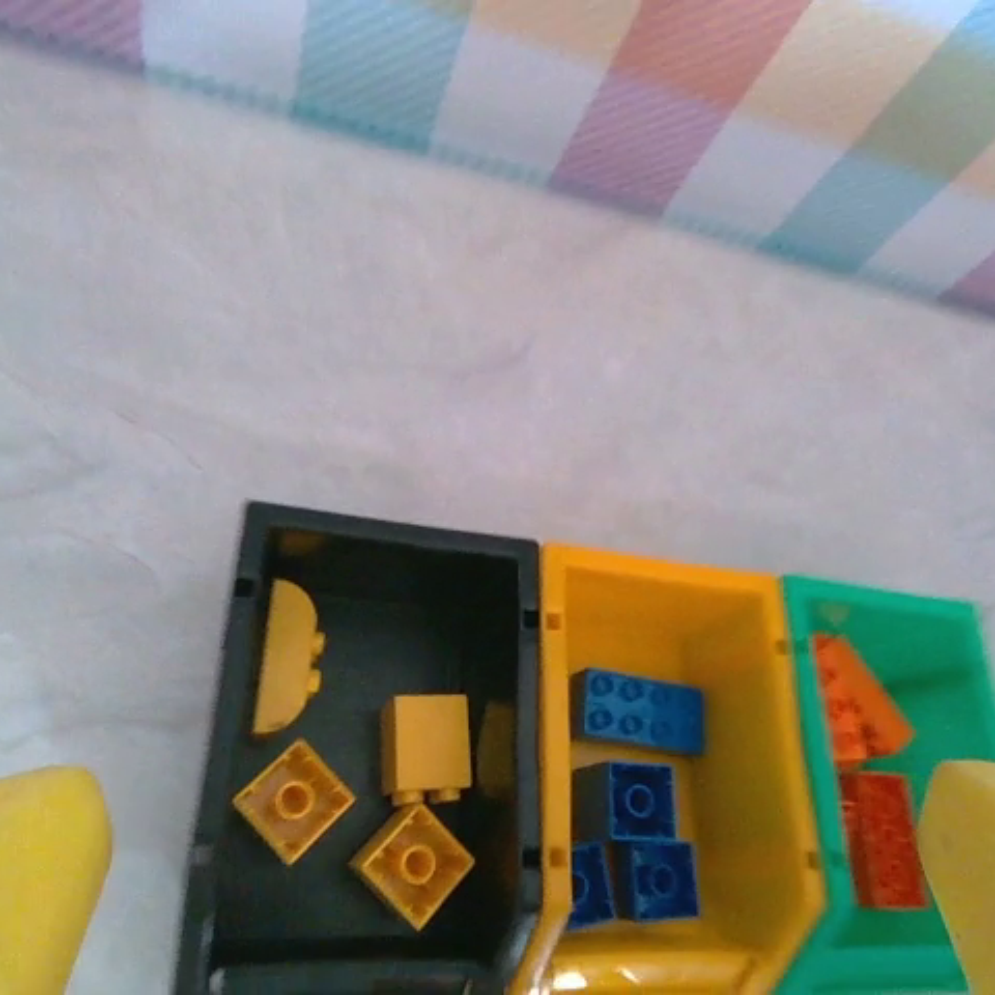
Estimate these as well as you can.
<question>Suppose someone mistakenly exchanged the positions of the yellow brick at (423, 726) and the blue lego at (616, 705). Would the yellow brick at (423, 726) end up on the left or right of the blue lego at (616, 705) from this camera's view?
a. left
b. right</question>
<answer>b</answer>
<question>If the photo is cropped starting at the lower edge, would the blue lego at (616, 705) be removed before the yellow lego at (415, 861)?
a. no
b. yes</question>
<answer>a</answer>
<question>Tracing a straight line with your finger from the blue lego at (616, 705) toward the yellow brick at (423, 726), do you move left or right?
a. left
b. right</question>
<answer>a</answer>
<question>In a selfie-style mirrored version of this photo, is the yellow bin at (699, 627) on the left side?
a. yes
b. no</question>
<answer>a</answer>
